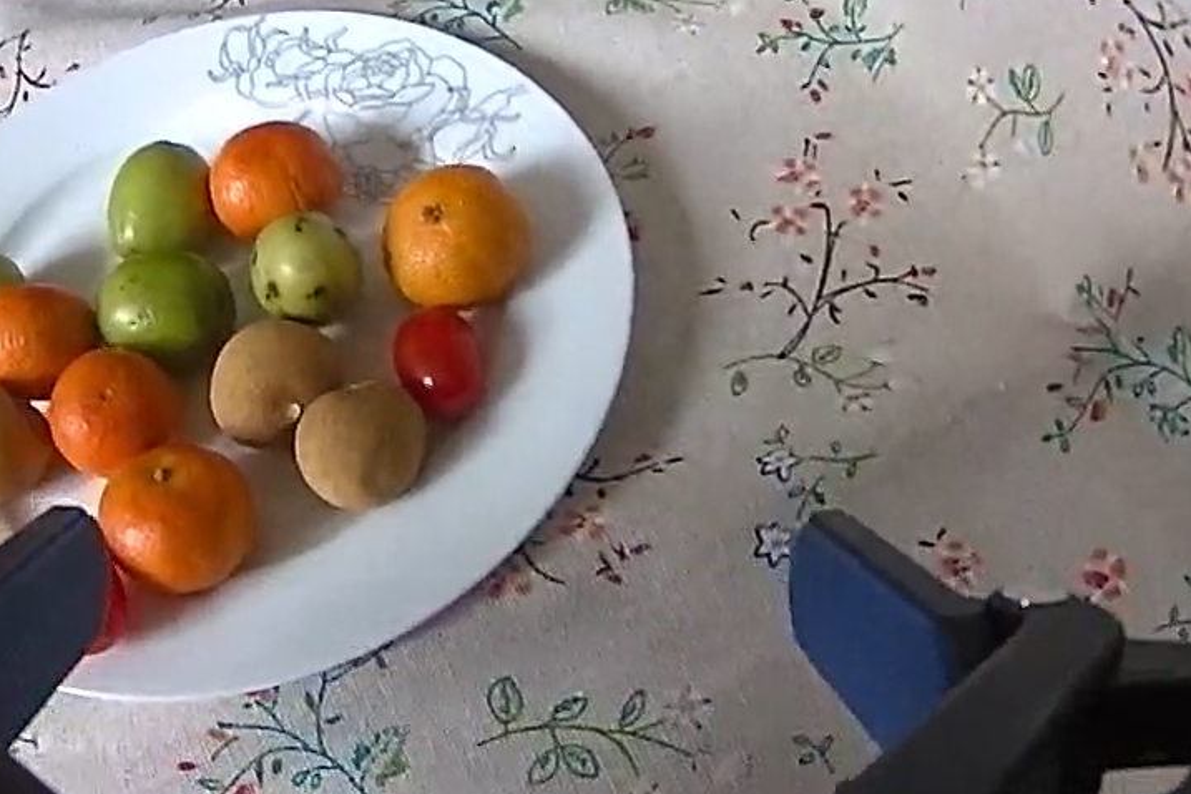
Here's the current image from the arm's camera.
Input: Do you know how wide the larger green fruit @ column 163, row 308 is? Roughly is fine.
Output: 0.03 metres
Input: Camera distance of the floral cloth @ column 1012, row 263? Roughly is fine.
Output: 0.28 metres
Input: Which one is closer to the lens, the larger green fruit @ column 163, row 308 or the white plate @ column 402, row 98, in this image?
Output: the larger green fruit
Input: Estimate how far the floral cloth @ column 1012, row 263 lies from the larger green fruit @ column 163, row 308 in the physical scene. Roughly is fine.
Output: 0.20 metres
